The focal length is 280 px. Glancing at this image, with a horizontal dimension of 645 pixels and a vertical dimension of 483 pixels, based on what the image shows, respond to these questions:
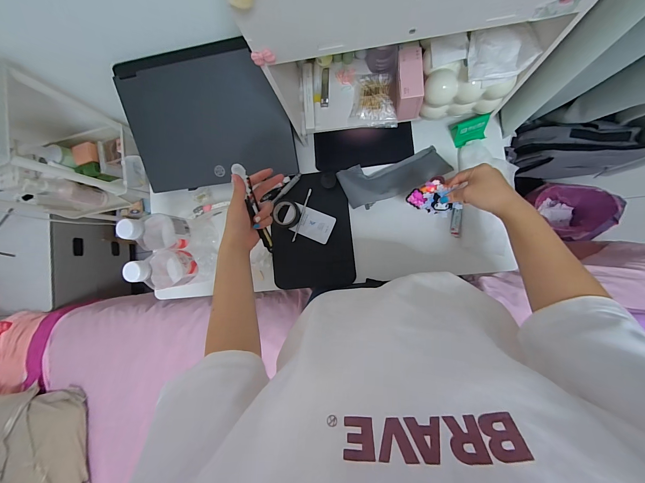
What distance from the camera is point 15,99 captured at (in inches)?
25.21

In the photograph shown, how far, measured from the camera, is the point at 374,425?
18.0 cm

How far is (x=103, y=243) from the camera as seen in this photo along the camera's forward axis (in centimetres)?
121.0

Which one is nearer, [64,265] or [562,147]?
[562,147]

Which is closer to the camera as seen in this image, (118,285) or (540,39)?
(540,39)

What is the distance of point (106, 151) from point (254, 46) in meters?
0.72

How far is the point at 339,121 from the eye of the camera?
540 mm

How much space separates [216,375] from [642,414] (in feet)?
1.17

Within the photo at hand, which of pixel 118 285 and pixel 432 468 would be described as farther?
pixel 118 285

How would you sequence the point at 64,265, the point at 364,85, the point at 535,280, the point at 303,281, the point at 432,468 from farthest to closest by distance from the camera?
1. the point at 64,265
2. the point at 303,281
3. the point at 364,85
4. the point at 535,280
5. the point at 432,468

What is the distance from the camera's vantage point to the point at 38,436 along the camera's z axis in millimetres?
783

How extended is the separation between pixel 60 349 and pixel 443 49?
1.29 meters

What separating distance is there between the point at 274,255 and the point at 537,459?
52.6cm

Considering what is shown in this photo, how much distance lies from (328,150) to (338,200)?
0.376 feet

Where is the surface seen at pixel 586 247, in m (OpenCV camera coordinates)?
(0.825, 0.019, 0.871)

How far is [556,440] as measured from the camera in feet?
0.51

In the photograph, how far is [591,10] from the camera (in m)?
0.30

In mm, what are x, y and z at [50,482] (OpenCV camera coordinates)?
(-778, 690, 795)

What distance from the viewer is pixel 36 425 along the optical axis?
786mm

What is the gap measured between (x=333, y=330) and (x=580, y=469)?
7.29 inches

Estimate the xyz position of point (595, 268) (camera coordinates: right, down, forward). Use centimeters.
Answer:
(66.9, 6.6, 68.3)

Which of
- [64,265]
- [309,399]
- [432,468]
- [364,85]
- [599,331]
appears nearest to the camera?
[432,468]

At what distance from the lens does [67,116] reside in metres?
0.74
